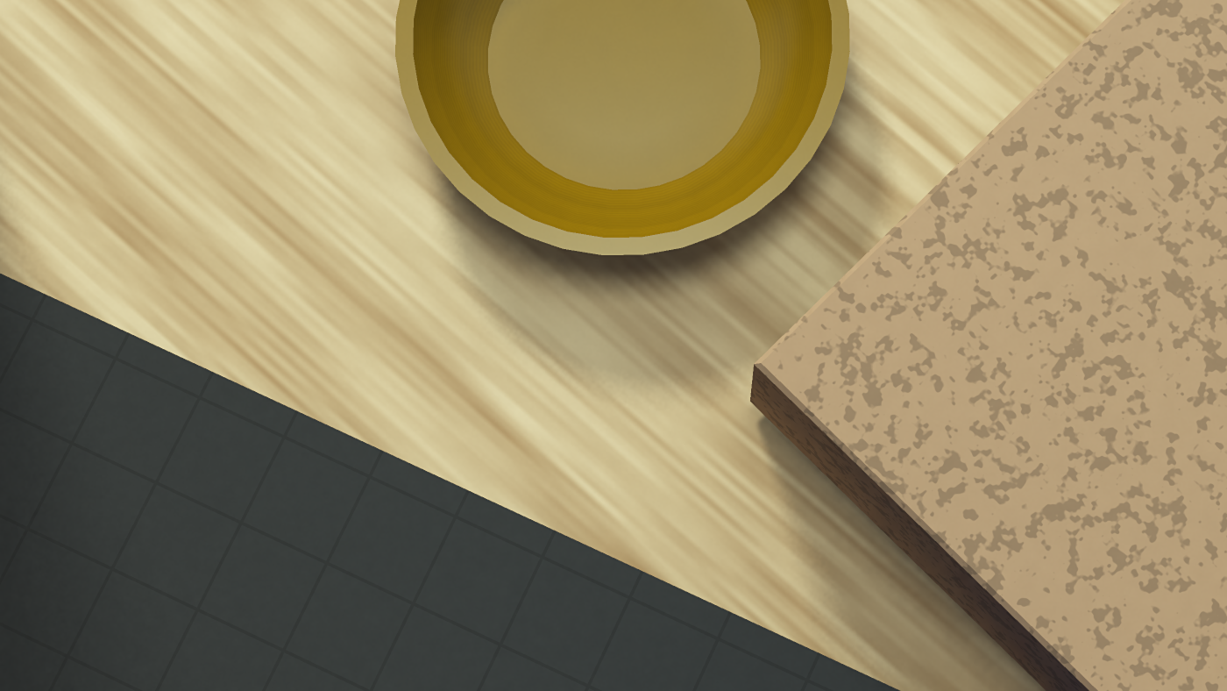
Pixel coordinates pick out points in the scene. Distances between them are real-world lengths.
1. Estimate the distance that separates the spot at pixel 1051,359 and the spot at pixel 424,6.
12.2 centimetres
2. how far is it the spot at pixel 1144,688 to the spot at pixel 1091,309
6.0 centimetres
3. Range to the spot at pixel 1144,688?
41.6 centimetres
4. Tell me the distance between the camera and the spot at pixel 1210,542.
42.1 centimetres
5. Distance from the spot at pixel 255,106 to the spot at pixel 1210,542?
17.9 centimetres
